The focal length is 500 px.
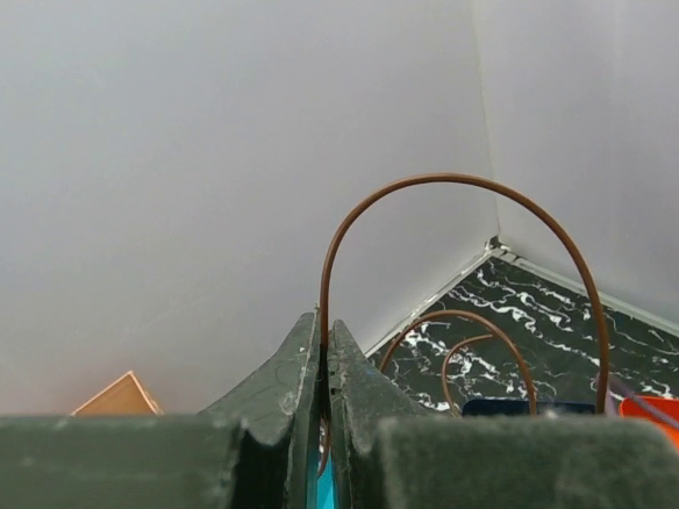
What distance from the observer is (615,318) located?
2.654ft

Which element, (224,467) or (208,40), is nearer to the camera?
(224,467)

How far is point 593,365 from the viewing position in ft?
2.485

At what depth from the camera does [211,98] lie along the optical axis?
628 mm

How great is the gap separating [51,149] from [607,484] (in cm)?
62.9

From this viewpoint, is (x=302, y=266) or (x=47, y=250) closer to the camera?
(x=47, y=250)

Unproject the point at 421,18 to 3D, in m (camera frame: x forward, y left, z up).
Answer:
(0.766, -0.124, 0.360)

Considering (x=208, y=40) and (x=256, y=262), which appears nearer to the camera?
(x=208, y=40)

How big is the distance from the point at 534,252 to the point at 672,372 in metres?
0.338

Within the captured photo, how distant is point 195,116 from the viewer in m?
0.626

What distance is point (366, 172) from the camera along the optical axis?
2.643 ft

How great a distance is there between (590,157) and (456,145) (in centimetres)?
22.1

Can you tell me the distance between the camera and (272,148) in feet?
2.290

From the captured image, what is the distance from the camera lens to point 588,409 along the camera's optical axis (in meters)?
0.691

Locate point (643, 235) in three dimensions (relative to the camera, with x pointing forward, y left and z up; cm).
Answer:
(76.2, -46.0, 2.9)

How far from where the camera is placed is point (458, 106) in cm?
86.9

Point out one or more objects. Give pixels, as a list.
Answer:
- cable strand (463, 179)

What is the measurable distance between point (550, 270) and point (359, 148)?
45.5 cm
